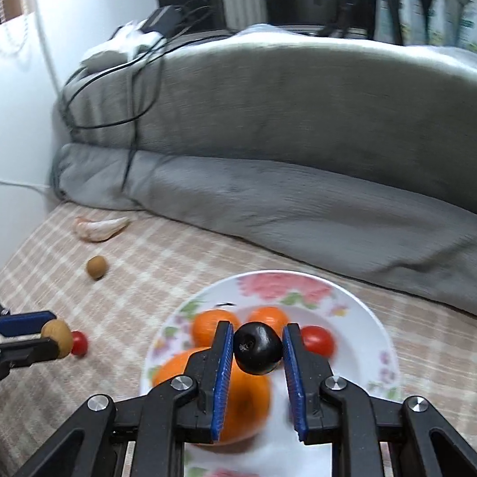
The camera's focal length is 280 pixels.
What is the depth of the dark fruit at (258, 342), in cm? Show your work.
Actual size ~ 2.4 cm
Opposite edges: (258, 321), (258, 375)
Apparent size = 375 - 321 = 54 px
Distance = focal length * actual size / apparent size = 280 * 2.4 / 54 = 12.4 cm
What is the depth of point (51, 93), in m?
0.335
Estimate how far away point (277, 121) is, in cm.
23.8
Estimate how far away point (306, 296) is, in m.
0.216
